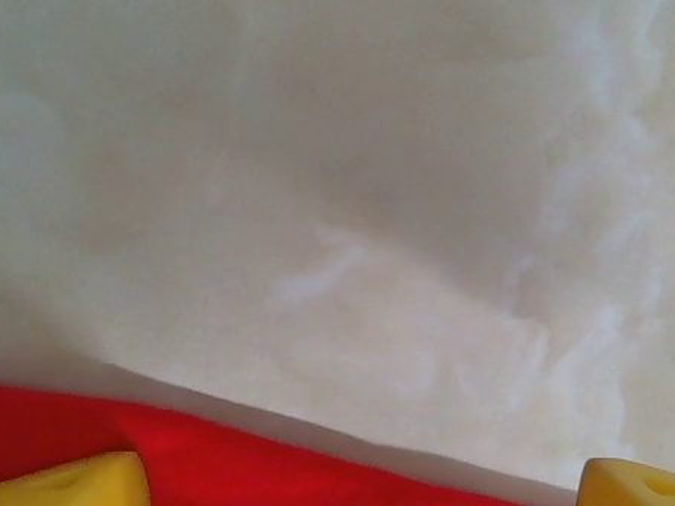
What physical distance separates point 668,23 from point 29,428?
126 mm

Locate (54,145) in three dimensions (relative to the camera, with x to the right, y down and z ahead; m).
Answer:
(-0.038, -0.015, 0.082)

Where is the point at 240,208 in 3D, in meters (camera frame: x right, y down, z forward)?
(-0.015, -0.007, 0.092)

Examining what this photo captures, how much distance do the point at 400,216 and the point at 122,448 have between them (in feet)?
0.188

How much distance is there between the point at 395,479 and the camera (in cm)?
11.2

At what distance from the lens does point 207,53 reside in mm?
84

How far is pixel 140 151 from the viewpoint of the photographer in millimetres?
85

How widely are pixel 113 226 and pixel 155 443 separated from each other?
0.034 meters

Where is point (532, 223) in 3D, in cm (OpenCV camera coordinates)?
(3.6, -0.5, 10.9)

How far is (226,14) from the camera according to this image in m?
0.084

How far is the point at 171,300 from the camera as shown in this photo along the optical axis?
3.62 inches

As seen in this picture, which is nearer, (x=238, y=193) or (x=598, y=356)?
(x=238, y=193)

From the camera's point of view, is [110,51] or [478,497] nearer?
[110,51]

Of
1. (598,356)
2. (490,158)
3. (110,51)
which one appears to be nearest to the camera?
(110,51)

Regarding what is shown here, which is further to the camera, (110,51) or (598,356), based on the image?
(598,356)

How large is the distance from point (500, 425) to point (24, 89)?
0.102m

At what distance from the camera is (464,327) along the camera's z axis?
0.111 meters

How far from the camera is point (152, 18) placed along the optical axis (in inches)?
3.19

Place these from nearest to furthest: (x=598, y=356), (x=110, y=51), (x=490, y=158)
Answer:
(x=110, y=51) → (x=490, y=158) → (x=598, y=356)

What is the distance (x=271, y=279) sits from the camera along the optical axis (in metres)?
0.096

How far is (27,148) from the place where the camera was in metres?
0.081

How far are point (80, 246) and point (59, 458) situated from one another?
3.1 cm
